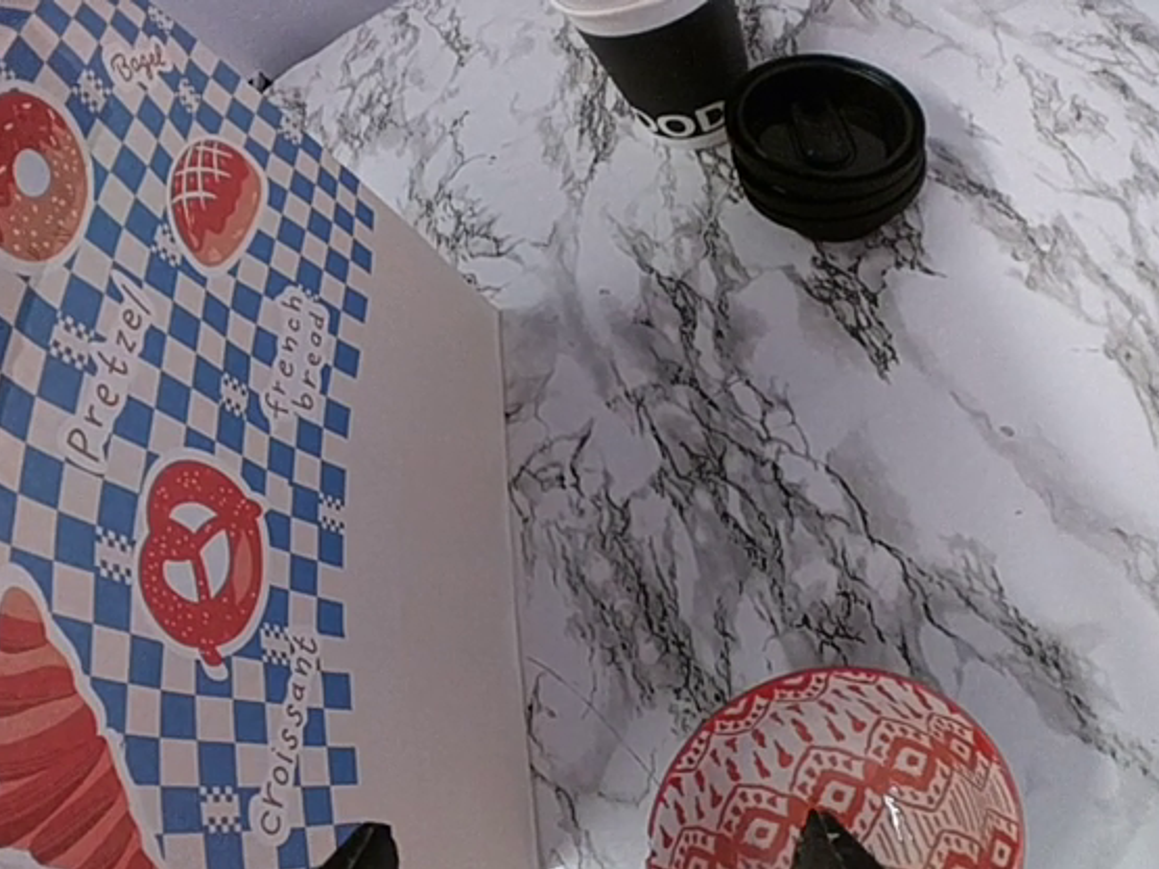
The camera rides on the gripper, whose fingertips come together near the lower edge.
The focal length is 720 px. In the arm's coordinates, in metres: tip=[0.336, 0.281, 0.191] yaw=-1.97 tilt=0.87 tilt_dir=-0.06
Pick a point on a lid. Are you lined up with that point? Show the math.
Lid: at (825, 130)
Spot straight below the gripper: (761, 789)
Gap right in the image ≈ 0.062 m
Gap up in the image ≈ 0.273 m
Image right, in the arm's axes = (cos(yaw), sin(yaw)) = (cos(-1.97), sin(-1.97)) = (-0.389, -0.921)
Image up, in the arm's axes = (-sin(yaw), cos(yaw)) = (0.921, -0.389)
Move = gap right × image right + gap up × image up = 0.062 × (-0.389, -0.921) + 0.273 × (0.921, -0.389) = (0.227, -0.163) m
Target = tip + move = (0.336, 0.281) + (0.227, -0.163) = (0.563, 0.118) m
Distance to move = √(0.227² + (-0.163)²) = 0.279 m
Lined up (within 0.02 m)? 0.279 ≥ 0.02, so no
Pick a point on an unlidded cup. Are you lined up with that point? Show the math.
Unlidded cup: at (673, 53)
Spot straight below the gripper: (761, 789)
Gap right in the image ≈ 0.003 m
Gap up in the image ≈ 0.302 m
Image right, in the arm's axes = (cos(yaw), sin(yaw)) = (cos(-1.97), sin(-1.97)) = (-0.389, -0.921)
Image up, in the arm's axes = (-sin(yaw), cos(yaw)) = (0.921, -0.389)
Move = gap right × image right + gap up × image up = 0.003 × (-0.389, -0.921) + 0.302 × (0.921, -0.389) = (0.277, -0.120) m
Target = tip + move = (0.336, 0.281) + (0.277, -0.120) = (0.613, 0.161) m
Distance to move = √(0.277² + (-0.120)²) = 0.302 m
Lined up (within 0.02 m)? 0.302 ≥ 0.02, so no
